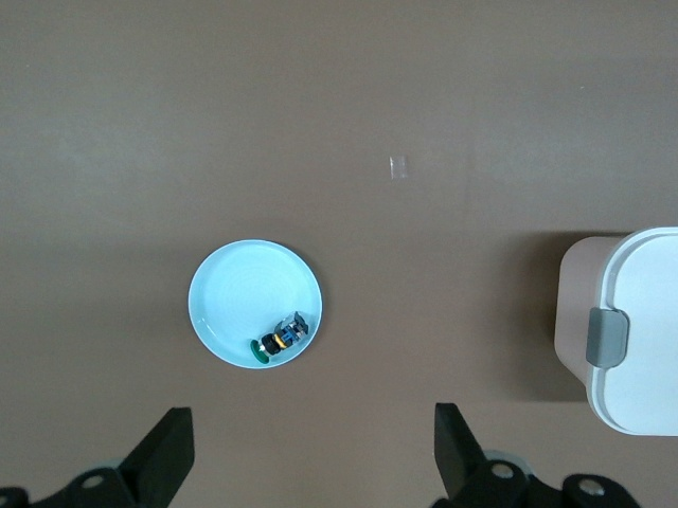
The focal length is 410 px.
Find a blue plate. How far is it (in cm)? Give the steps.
Location: (250, 283)
Opposite edges: (189, 304), (321, 304)
Size in pixels = 321 - 189 = 132 px
Real size ≈ 18.4 cm
Distance = focal length × real size / size in pixels = 410 × 18.4 / 132 = 57.2 cm
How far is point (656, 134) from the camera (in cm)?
55.2
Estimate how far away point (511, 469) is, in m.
0.103
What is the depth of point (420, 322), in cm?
59.1
